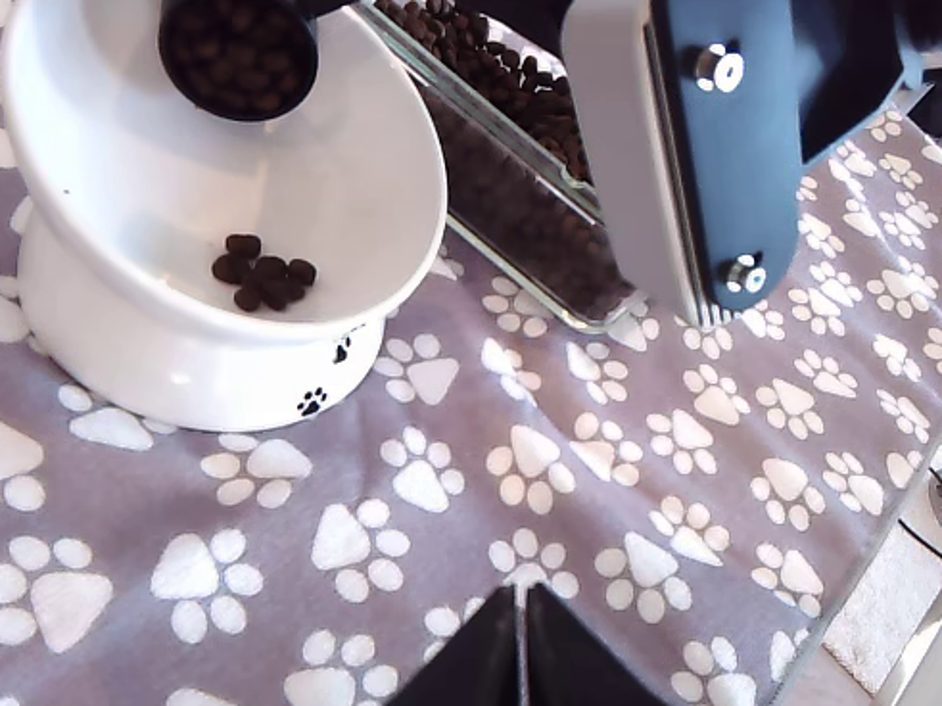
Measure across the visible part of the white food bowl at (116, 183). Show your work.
Actual size ≈ 12.4 cm
Opposite edges: (29, 191), (446, 191)
Apparent size = 446 - 29 = 417 px
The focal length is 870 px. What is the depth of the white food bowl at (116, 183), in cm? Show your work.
Depth = focal length * actual size / apparent size = 870 * 12.4 / 417 = 25.9 cm
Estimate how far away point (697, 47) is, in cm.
14.0
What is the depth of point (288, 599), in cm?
25.4
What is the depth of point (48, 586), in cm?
22.8
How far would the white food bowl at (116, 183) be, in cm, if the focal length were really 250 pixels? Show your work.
Depth = focal length * actual size / apparent size = 250 * 12.4 / 417 = 7.4 cm
